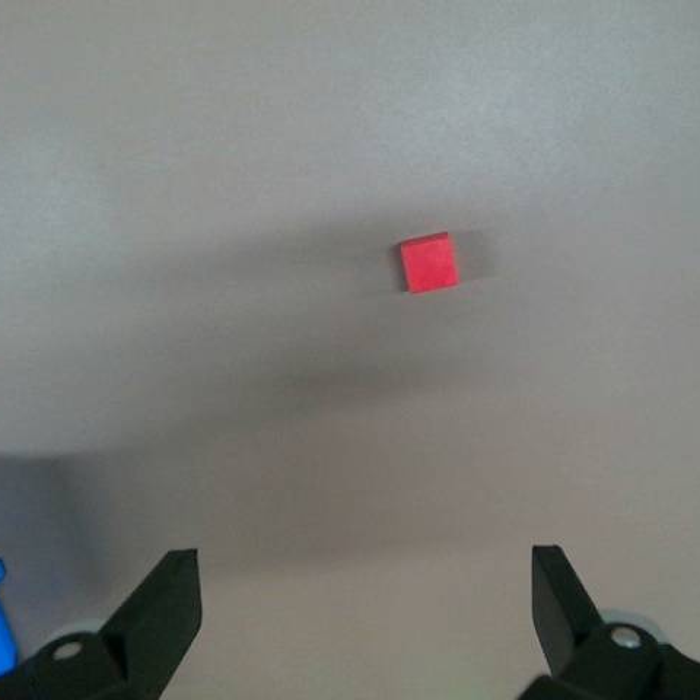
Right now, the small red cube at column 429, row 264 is 269 mm from the gripper tips.
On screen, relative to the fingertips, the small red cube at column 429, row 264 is higher.
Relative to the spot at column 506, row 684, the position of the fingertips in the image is higher.
